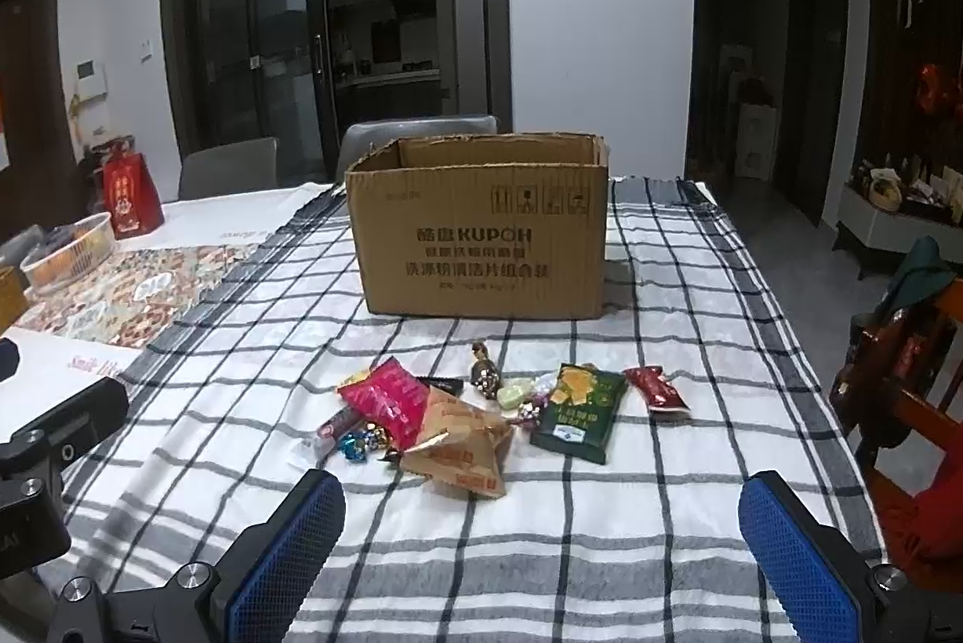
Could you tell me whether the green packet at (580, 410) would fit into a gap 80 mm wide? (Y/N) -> Y.
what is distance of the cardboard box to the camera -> 404 mm.
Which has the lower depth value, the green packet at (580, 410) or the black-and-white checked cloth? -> The black-and-white checked cloth.
